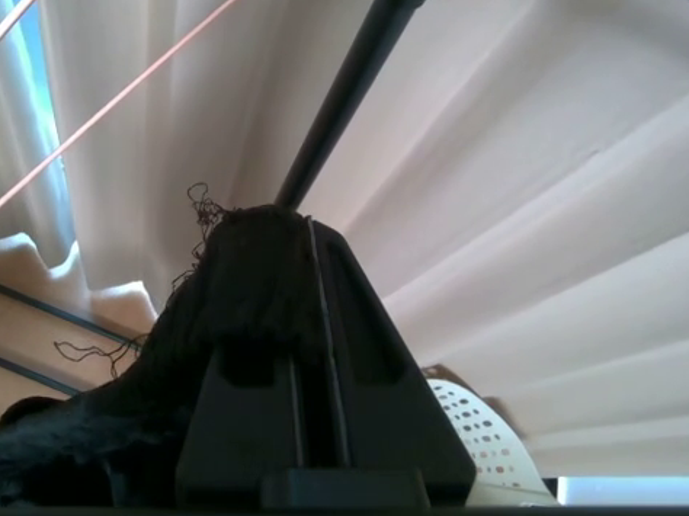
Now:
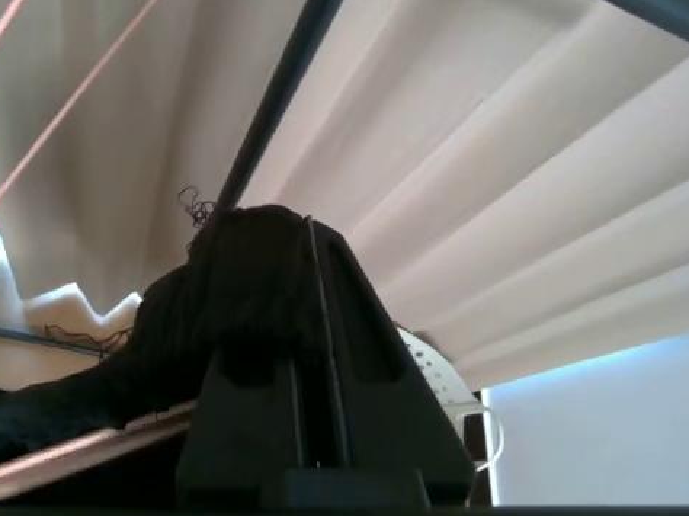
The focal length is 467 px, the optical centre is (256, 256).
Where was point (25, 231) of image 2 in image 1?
[97, 226]
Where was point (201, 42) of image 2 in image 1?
[278, 58]
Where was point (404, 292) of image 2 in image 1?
[480, 354]
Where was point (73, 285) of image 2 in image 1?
[139, 283]
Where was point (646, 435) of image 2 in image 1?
out of view
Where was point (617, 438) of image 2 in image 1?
out of view
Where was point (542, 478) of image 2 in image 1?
out of view
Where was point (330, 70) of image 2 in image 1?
[416, 100]
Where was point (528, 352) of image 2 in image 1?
[624, 449]
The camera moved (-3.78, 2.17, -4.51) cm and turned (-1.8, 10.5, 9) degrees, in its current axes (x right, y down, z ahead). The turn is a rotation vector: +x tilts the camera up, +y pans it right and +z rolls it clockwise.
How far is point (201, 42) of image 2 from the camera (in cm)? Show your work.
Match in image 1: (278, 58)
Lens distortion: small
With the camera's turn undone = (278, 58) rotated by (1.8, -10.5, -9) degrees = (159, 43)
Shift in x = 159 − 201 = -42 px
Pixels from centre = 159 − 256 = -97 px
Depth = (focal length × move right − pixels from centre × move ahead) ÷ shift = (467 × (-3.78) − (-97) × (-4.51)) ÷ (-42) = (-1765.26 − 437.47) ÷ (-42) = -2202.73 ÷ (-42) = 52.4 cm
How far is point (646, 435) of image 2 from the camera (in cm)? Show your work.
Match in image 1: out of view, so can't triangulate
Estimated depth ≈ 95.3 cm
